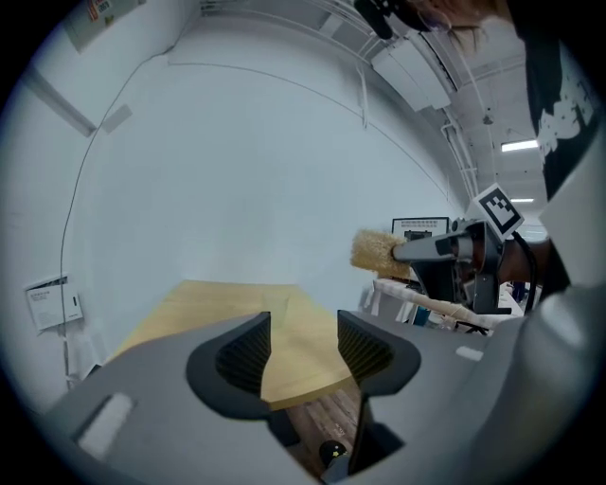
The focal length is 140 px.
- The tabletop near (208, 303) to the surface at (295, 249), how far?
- 20.2 inches
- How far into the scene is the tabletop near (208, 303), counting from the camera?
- 17.0 inches
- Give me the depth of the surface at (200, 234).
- 23.8 inches
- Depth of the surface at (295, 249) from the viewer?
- 31.9 inches
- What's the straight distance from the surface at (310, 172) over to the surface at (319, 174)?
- 2.6 inches
